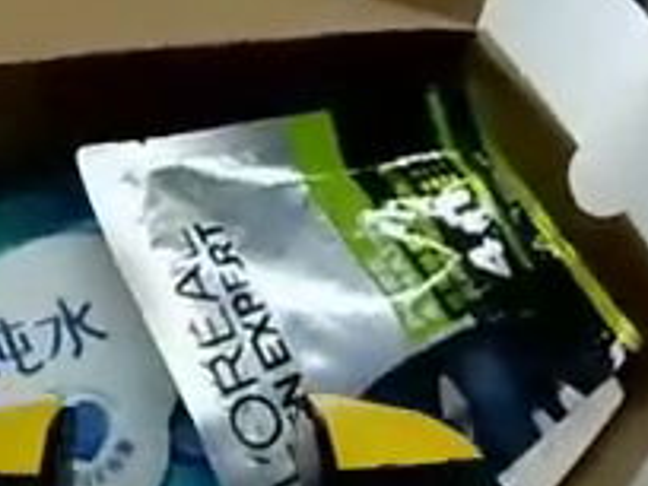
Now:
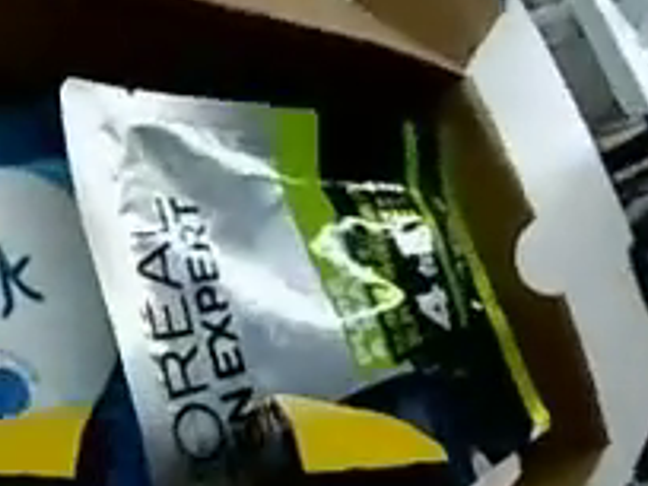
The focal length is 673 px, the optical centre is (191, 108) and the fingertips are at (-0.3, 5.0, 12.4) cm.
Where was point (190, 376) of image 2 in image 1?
[239, 373]
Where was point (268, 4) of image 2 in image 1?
[257, 29]
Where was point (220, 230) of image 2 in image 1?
[247, 241]
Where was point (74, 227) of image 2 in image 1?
[114, 269]
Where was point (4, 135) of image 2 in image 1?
[52, 204]
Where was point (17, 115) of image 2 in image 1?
[61, 185]
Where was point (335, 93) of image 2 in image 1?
[344, 87]
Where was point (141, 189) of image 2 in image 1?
[166, 223]
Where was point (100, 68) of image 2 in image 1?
[115, 128]
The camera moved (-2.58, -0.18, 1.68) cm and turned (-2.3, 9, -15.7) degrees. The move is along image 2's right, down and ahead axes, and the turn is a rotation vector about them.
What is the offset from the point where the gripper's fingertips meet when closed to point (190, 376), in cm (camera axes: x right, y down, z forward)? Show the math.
Match in image 1: (239, 373)
Lens distortion: noticeable, but triangulation still works here
Corrected for the turn = (239, 373) rotated by (2.3, -9, 15.7) degrees = (65, 334)
Parallax in x = 65 - 190 = -125 px
Pixels from centre = 65 - 191 = -126 px
Depth = (focal length × move right - pixels from centre × move ahead) / parallax = (673 × (-2.58) - (-126) × 1.68) / (-125) = (-1736.34 - (-211.68)) / (-125) = -1524.66 / (-125) = 12.2 cm
Right of the camera ≈ 0.0 cm
Down from the camera ≈ 5.2 cm
Offset = (right, down, depth) - fingertips = (0.0, 5.2, 12.2) - (-0.3, 5.0, 12.4) = (0.3, 0.2, -0.2) cm
Is that point where the fingertips would close? yes
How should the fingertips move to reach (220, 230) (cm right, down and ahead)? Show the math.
Match in image 1: (247, 241)
Lens distortion: small
Corrected for the turn = (247, 241) rotated by (2.3, -9, 15.7) degrees = (108, 210)
Parallax in x = 108 - 220 = -112 px
Pixels from centre = 108 - 191 = -83 px
Depth = (focal length × move right - pixels from centre × move ahead) / parallax = (673 × (-2.58) - (-83) × 1.68) / (-112) = (-1736.34 - (-139.44)) / (-112) = -1596.9 / (-112) = 14.3 cm
Right of the camera = (x - centre x) × depth / focal length = (220 - 191) × 14.3 / 673 = 0.6 cm
Down from the camera = (y - centre y) × depth / focal length = (230 - 108) × 14.3 / 673 = 2.6 cm
Offset = (right, down, depth) - fingertips = (0.6, 2.6, 14.3) - (-0.3, 5.0, 12.4) = (0.9, -2.4, 1.9) cm
Is that point where the fingertips would close? no
